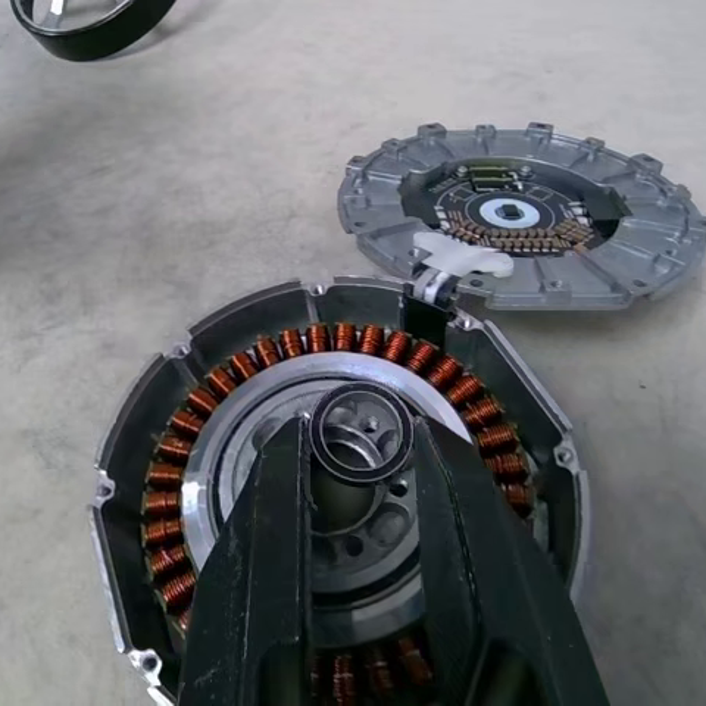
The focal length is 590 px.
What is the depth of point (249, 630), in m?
0.060
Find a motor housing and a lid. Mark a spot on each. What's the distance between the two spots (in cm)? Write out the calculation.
Motor housing: at (336, 502), depth ≈ 9.7 cm
Lid: at (525, 221), depth ≈ 15.2 cm
Offset across the image ≈ 7.9 cm
Depth offset = 15.2 - 9.7 = 5.5 cm
Distance = sqrt(offset across the image^2 + depth offset^2) = sqrt(7.9^2 + 5.5^2) = 9.6 cm
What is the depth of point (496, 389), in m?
0.119
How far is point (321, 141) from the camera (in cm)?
20.3
